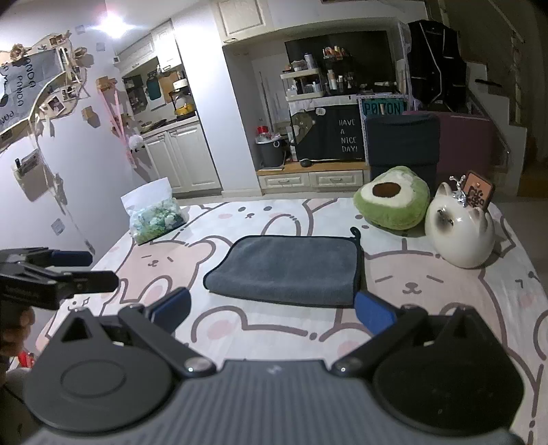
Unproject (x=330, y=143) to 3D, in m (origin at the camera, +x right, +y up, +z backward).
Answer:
(0.491, 0.773, -2.093)

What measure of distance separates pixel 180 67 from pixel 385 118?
2159 mm

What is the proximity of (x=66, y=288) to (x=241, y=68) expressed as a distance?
244.4 cm

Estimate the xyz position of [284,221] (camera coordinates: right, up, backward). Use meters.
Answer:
(0.026, 0.029, -0.662)

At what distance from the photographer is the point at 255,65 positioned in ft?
7.049

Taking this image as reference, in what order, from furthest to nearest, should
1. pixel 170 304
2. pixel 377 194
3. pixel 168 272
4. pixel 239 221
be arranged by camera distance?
pixel 239 221 > pixel 168 272 > pixel 377 194 > pixel 170 304

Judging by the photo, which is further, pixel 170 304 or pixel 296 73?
pixel 296 73

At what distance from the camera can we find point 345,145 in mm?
2053

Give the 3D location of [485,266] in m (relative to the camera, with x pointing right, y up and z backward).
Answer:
(0.419, -0.068, -0.371)

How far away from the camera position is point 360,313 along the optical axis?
0.408ft

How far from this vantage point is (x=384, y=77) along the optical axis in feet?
6.015

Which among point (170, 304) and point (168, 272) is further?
point (168, 272)

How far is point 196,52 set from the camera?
1.774 meters

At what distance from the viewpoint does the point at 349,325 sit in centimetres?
37.5

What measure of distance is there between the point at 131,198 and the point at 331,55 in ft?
6.019

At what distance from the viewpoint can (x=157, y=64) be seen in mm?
2211

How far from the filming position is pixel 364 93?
1769mm

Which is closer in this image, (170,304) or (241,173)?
(170,304)

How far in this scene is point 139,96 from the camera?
8.868 feet

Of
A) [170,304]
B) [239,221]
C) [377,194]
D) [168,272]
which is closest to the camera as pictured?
[170,304]

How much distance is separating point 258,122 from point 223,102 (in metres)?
0.452

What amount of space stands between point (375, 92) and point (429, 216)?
6.119 feet

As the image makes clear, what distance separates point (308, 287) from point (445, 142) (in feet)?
5.476
